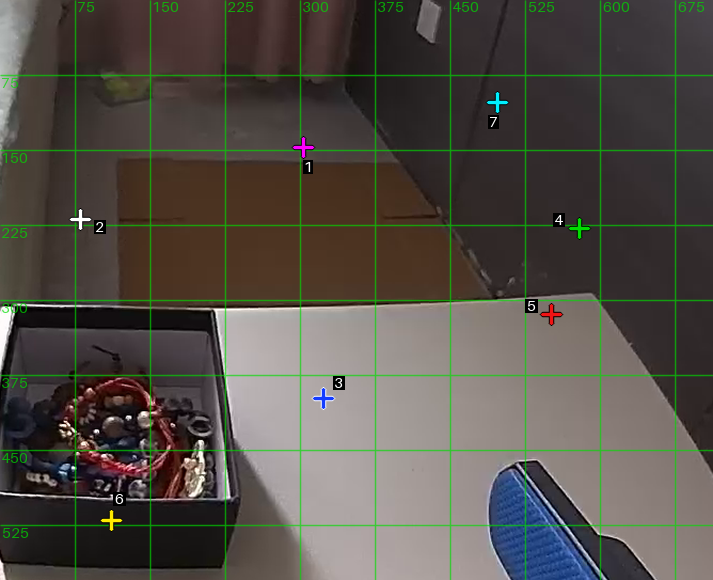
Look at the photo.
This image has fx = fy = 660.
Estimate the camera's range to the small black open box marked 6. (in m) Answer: 0.232
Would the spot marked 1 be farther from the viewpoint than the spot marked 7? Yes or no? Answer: Yes.
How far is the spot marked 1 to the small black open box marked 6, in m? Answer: 1.387
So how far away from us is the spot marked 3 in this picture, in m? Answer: 0.372
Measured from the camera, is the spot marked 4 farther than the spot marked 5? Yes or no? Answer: Yes.
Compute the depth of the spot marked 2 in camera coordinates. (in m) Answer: 1.155
